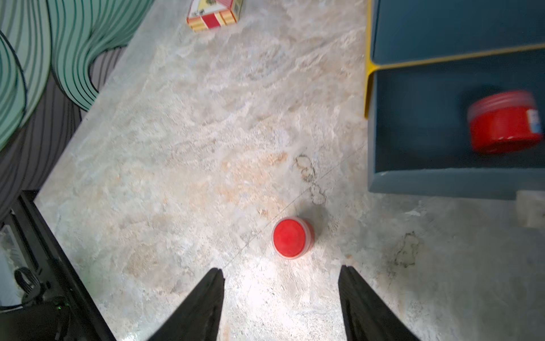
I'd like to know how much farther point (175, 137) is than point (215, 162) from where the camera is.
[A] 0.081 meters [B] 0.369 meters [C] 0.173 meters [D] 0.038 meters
[D]
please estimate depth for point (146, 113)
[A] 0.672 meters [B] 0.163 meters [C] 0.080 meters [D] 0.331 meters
[D]
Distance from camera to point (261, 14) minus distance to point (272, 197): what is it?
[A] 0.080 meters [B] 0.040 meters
[A]
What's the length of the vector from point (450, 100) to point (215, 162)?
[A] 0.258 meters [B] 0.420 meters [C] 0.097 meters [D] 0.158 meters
[A]
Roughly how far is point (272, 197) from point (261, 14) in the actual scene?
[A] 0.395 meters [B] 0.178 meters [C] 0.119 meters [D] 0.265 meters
[D]
